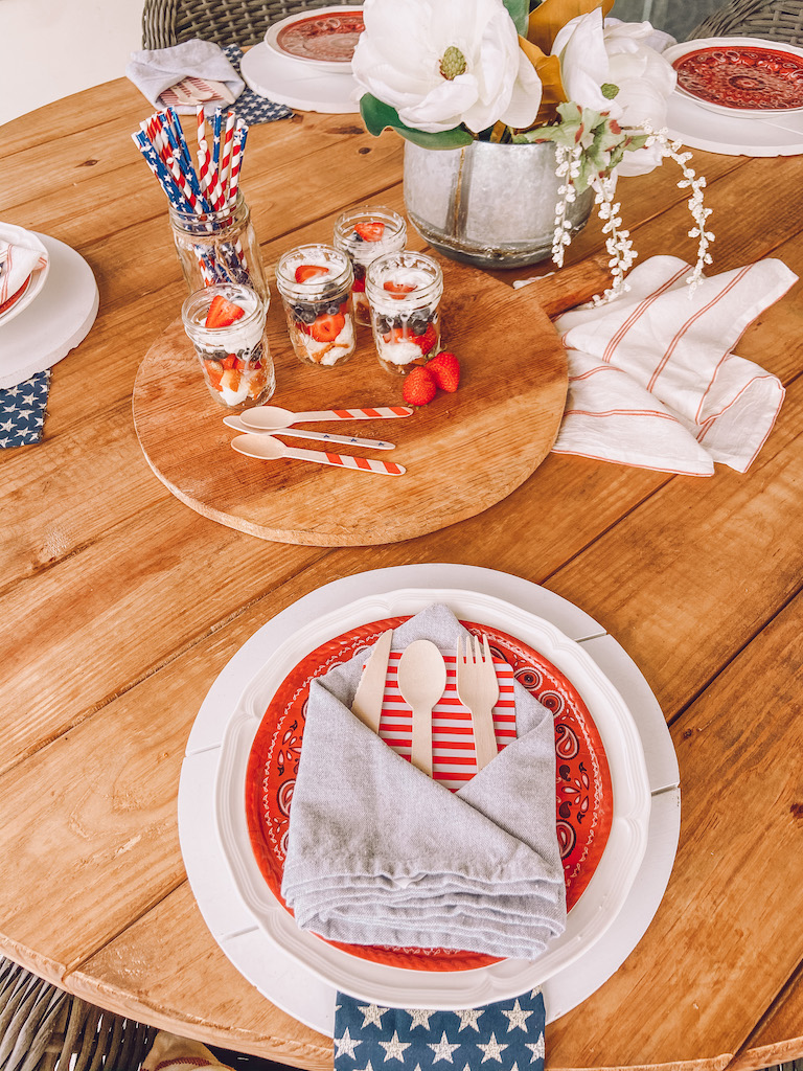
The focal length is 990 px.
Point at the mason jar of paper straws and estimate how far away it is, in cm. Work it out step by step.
Pixel: (205, 197)
Edges: (173, 109), (265, 300)
Span in the image = √((265 − 173)² + (300 − 109)²) = 212 px
Real span ≈ 19.1 cm
Depth = focal length × real span ÷ span in the image = 990 × 19.1 ÷ 212 = 89.2 cm
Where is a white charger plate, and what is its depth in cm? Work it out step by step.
Pixel: (208, 755)
Edges: (182, 837), (670, 747)
Span in the image = √((670 − 182)² + (837 − 747)²) = 496 px
Real span ≈ 32.7 cm
Depth = focal length × real span ÷ span in the image = 990 × 32.7 ÷ 496 = 65.3 cm
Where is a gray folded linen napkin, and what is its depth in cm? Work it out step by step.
Pixel: (422, 829)
Edges: (304, 732), (558, 935)
Span in the image = √((558 − 304)² + (935 − 732)²) = 325 px
Real span ≈ 19.5 cm
Depth = focal length × real span ÷ span in the image = 990 × 19.5 ÷ 325 = 59.4 cm
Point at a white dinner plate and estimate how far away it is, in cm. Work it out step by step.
Pixel: (504, 971)
Edges: (219, 819), (649, 803)
Span in the image = √((649 − 219)² + (819 − 803)²) = 430 px
Real span ≈ 27.2 cm
Depth = focal length × real span ÷ span in the image = 990 × 27.2 ÷ 430 = 62.6 cm
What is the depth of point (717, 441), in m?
0.890
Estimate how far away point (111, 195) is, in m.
1.216
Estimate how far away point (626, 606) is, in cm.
77.0
